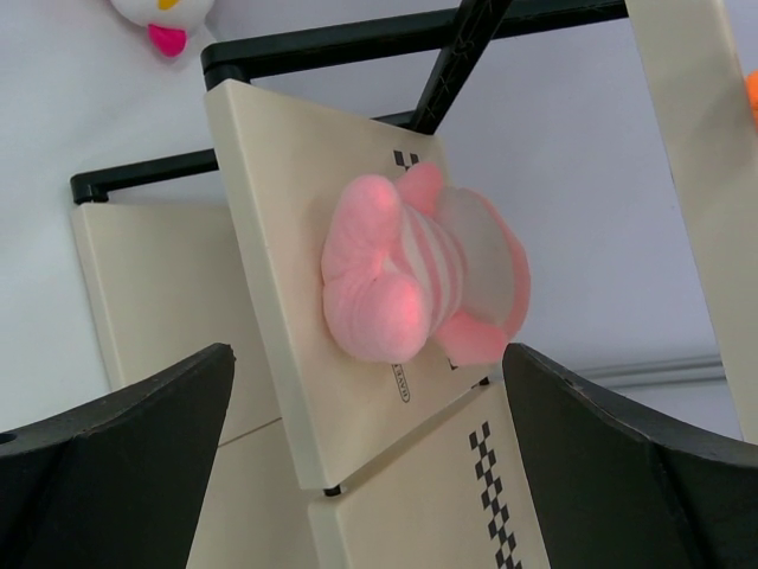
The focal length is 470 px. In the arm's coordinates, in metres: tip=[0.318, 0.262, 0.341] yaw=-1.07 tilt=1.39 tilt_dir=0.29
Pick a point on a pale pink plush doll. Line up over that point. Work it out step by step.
Pale pink plush doll: pixel (422, 261)
Where the gripper would land: (210, 388)
Error right in the image: about 0.077 m
Error up in the image: about 0.073 m
Image right, in the arm's axes = (cos(yaw), sin(yaw)) = (cos(-1.07), sin(-1.07)) = (0.480, -0.877)
Image up, in the arm's axes = (-sin(yaw), cos(yaw)) = (0.877, 0.480)
Move = error right * image right + error up * image up = 0.077 * (0.480, -0.877) + 0.073 * (0.877, 0.480) = (0.101, -0.032) m
Target = tip + move = (0.318, 0.262) + (0.101, -0.032) = (0.419, 0.230) m
Distance to move = sqrt(0.101^2 + (-0.032)^2) = 0.106 m
Lined up to begin with (within 0.02 m)? 0.106 >= 0.02, so no
